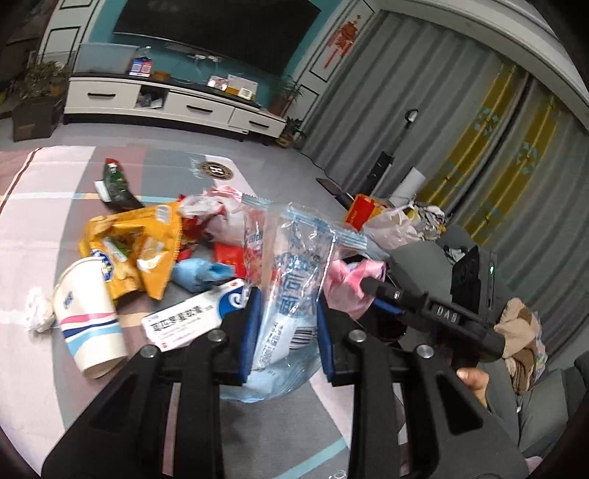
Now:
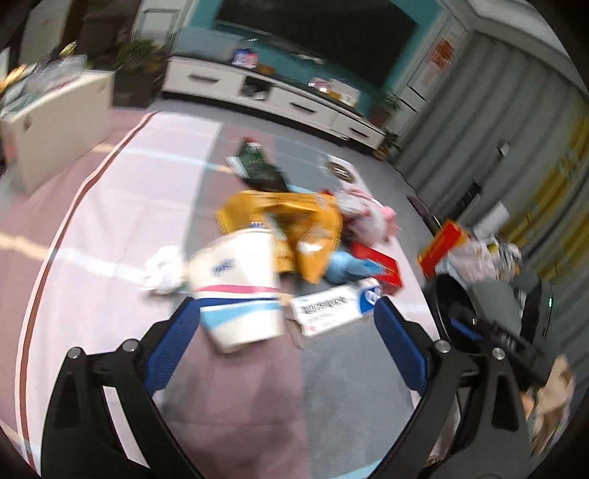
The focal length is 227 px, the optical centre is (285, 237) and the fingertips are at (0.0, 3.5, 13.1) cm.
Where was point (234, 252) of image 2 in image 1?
[71, 285]
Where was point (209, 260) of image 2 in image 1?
[61, 295]
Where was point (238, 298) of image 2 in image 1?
[81, 327]
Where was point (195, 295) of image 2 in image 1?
[60, 328]
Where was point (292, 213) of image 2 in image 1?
[126, 233]
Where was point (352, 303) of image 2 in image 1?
[209, 311]
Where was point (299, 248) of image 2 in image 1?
[138, 266]
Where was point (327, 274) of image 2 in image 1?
[182, 285]
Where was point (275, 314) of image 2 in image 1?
[114, 338]
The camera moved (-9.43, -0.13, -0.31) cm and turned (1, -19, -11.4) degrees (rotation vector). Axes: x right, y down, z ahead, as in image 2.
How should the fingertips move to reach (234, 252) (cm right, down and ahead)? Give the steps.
Same point in image 1: (71, 285)
Lens distortion: too large to triangulate
Depth ≈ 18.1 cm
Right of the camera = (x - centre x) × depth / focal length = (234 - 285) × 18.1 / 227 = -4.1 cm
Down from the camera = (y - centre y) × depth / focal length = (252 - 237) × 18.1 / 227 = 1.2 cm
From the fingertips = (right, down, depth) - fingertips = (-4.1, 1.2, 18.1) - (0.0, 3.5, 13.1) = (-4.1, -2.3, 5.0) cm
Between the fingers? no
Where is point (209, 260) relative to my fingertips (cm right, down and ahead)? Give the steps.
Same point in image 1: (61, 295)
Lens distortion: too large to triangulate
Depth ≈ 18.5 cm
Right of the camera ≈ -6.5 cm
Down from the camera ≈ 2.0 cm
From the fingertips = (right, down, depth) - fingertips = (-6.5, 2.0, 18.5) - (0.0, 3.5, 13.1) = (-6.5, -1.5, 5.4) cm
Between the fingers? no
